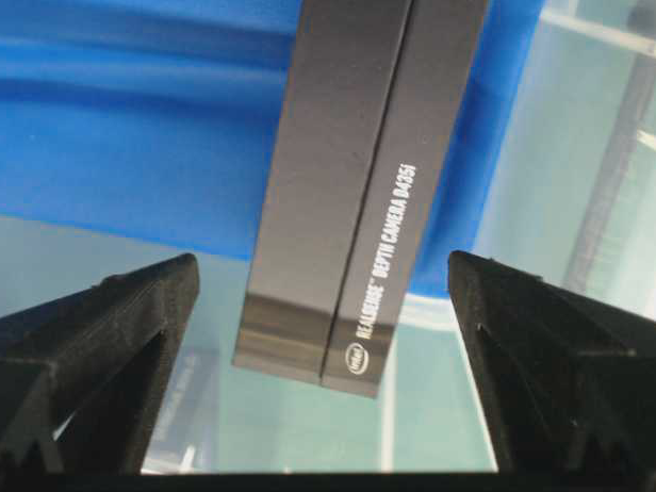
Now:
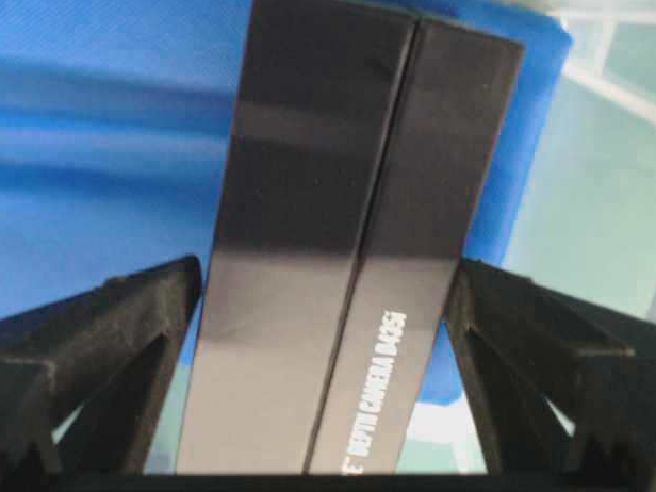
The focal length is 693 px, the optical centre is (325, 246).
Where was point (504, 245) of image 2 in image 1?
[493, 159]
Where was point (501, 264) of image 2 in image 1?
[493, 175]
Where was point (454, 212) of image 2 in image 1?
[450, 91]
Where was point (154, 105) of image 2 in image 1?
[220, 43]
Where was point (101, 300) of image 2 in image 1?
on the gripper
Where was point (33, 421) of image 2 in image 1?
on the gripper
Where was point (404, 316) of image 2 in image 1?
[414, 171]
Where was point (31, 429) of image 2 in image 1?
on the gripper
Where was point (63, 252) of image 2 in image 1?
[143, 164]
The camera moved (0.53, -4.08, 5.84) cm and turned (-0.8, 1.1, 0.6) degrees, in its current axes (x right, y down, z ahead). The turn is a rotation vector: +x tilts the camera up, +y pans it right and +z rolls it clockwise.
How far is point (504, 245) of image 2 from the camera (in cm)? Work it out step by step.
Match in image 1: (493, 159)
Lens distortion: small
Corrected for the turn = (493, 159) rotated by (0.8, -1.1, -0.6) degrees = (478, 148)
Parallax in y = 148 − 245 = -97 px
Pixels from centre = 148 − 246 = -98 px
Depth = (focal length × move down − pixels from centre × move ahead) ÷ parallax = (693 × (-4.08) − (-98) × 5.84) ÷ (-97) = (-2827.44 − (-572.32)) ÷ (-97) = -2255.12 ÷ (-97) = 23.2 cm
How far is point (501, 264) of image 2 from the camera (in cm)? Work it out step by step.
Match in image 1: (493, 175)
Lens distortion: small
Corrected for the turn = (493, 175) rotated by (0.8, -1.1, -0.6) degrees = (478, 164)
Parallax in y = 164 − 264 = -100 px
Pixels from centre = 164 − 246 = -82 px
Depth = (focal length × move down − pixels from centre × move ahead) ÷ parallax = (693 × (-4.08) − (-82) × 5.84) ÷ (-100) = (-2827.44 − (-478.88)) ÷ (-100) = -2348.56 ÷ (-100) = 23.5 cm
